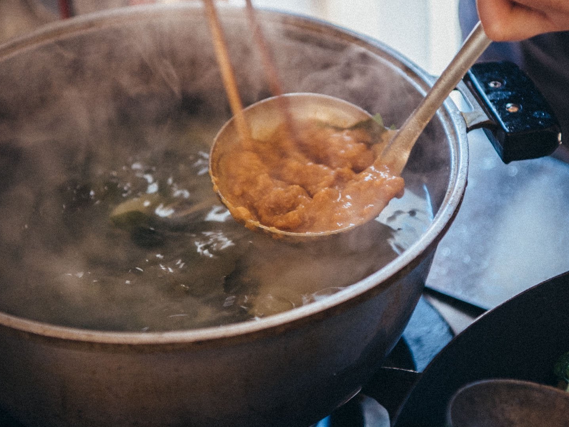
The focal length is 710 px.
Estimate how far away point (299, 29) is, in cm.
42.5
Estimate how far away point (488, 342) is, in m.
0.312
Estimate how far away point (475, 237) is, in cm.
43.0
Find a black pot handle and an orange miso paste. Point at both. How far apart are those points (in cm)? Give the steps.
Black pot handle: pixel (509, 111), depth ≈ 34.8 cm
Orange miso paste: pixel (309, 178), depth ≈ 36.9 cm
Difference across the image ≈ 10.4 cm
Depth difference = 36.9 - 34.8 = 2.1 cm
Distance = √(difference across the image² + depth difference²) = √(10.4² + 2.1²) = 10.6 cm
